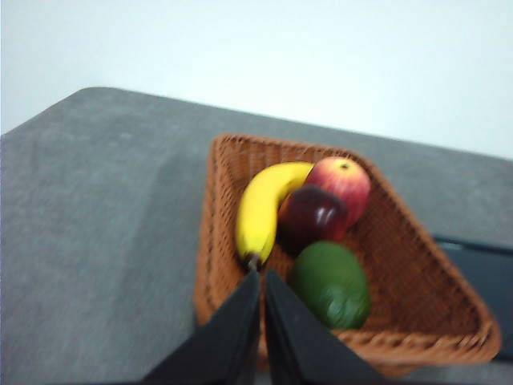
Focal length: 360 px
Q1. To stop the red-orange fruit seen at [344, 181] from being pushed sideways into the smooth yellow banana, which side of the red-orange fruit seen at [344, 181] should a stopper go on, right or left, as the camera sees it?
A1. left

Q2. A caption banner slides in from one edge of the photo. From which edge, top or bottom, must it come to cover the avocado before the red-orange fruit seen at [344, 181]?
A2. bottom

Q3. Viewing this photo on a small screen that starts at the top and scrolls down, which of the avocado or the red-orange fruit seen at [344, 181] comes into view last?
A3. the avocado

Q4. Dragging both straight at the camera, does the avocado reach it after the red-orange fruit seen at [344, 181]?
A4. no

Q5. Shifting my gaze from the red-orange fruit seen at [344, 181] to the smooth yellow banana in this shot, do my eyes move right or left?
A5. left

